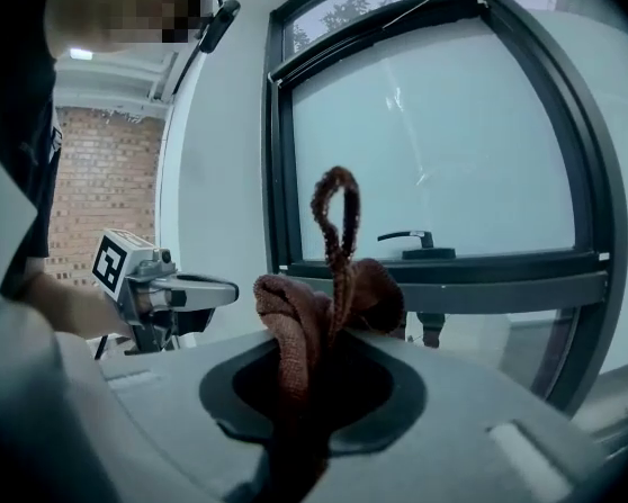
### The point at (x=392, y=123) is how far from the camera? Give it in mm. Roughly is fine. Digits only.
365

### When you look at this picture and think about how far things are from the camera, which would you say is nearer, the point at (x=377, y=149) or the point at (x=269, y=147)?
point at (x=377, y=149)

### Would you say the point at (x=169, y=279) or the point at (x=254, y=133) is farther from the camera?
point at (x=254, y=133)

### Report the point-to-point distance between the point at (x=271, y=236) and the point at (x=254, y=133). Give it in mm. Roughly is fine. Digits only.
386

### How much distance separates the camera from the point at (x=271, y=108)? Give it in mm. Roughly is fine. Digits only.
517

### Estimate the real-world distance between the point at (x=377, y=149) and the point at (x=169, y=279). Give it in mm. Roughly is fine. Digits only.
524

